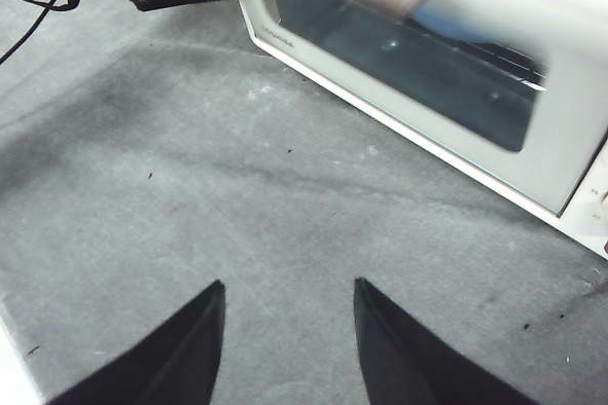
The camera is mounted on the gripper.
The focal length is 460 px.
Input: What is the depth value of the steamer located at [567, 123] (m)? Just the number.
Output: 0.232
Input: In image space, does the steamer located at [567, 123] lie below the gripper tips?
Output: no
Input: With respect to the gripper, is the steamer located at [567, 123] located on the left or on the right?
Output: right
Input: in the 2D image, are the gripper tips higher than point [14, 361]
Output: yes
